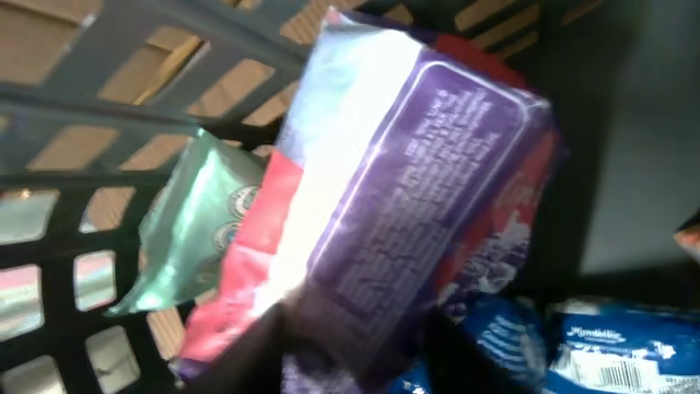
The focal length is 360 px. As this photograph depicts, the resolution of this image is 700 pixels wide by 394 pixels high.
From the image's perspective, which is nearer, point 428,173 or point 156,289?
point 428,173

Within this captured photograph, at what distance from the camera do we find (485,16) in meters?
0.117

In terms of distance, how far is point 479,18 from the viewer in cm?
11.6

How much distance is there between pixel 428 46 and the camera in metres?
0.063

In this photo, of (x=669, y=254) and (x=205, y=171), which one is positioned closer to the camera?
(x=205, y=171)

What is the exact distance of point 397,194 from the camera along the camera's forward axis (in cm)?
6.9

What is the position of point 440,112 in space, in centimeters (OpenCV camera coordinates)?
(1.6, -1.6, 6.4)

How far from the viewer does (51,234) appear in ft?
0.371

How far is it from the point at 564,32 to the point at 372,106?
0.142 meters

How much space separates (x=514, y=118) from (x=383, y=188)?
27 mm

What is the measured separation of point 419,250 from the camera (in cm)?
7.1

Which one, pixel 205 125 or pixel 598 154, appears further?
pixel 598 154

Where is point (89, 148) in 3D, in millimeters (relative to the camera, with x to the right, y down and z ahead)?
(-68, -13, 91)

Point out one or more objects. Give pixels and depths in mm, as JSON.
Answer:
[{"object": "purple packet", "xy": [427, 208], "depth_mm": 69}, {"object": "pale green packet", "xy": [191, 230], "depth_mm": 119}]

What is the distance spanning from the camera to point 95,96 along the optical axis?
0.073 meters

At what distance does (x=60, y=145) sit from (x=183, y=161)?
30 millimetres

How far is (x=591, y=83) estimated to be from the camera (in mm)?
158

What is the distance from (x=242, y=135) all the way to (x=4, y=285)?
0.336 metres
